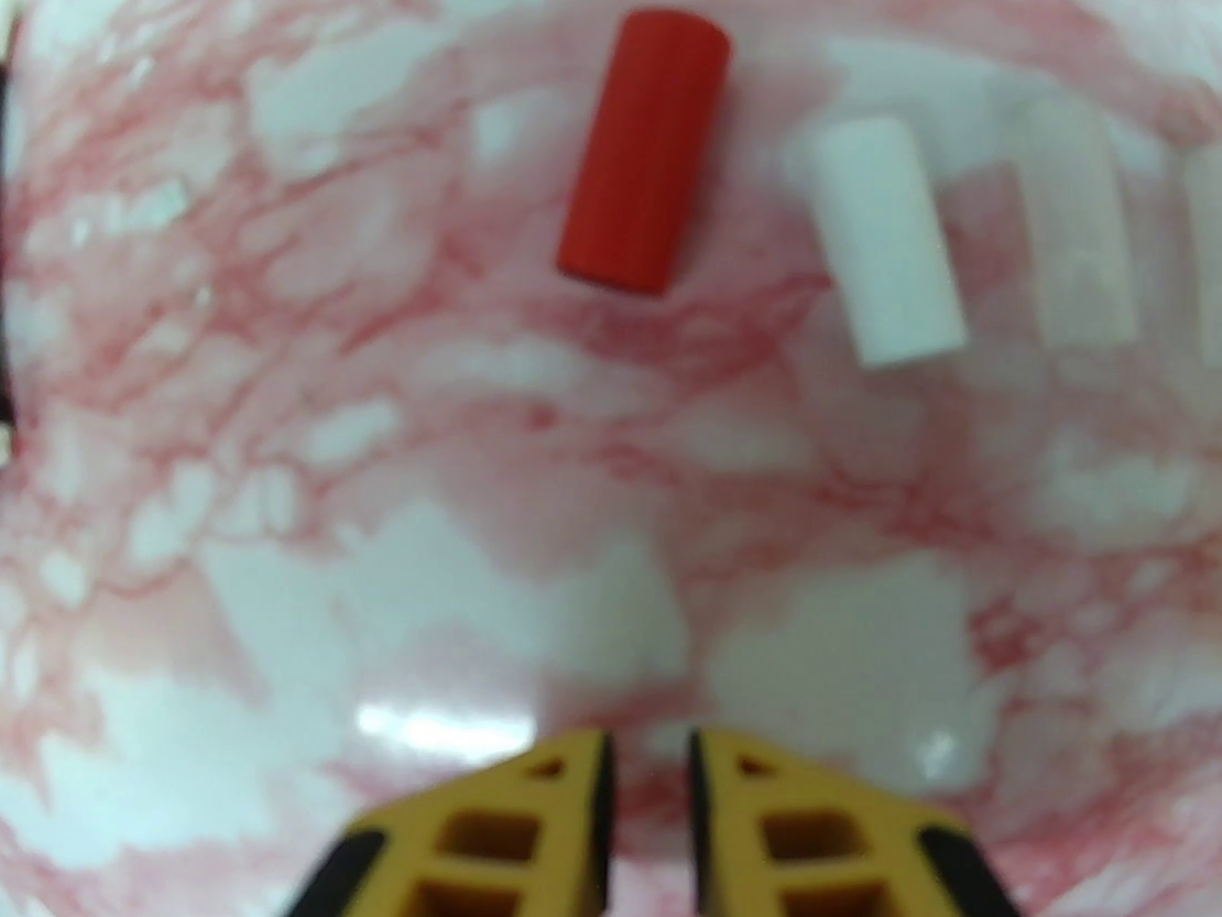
Input: Suppose a gust pushed the red cap seen at (632, 203) leftward in the camera's view. Would that bring it nearer to the white-barrelled marker seen at (871, 195) side to side?
Output: no
Input: From this camera angle, which side of the red cap seen at (632, 203) should you avoid searching to find the white-barrelled marker seen at (871, 195): left or right?
Output: left
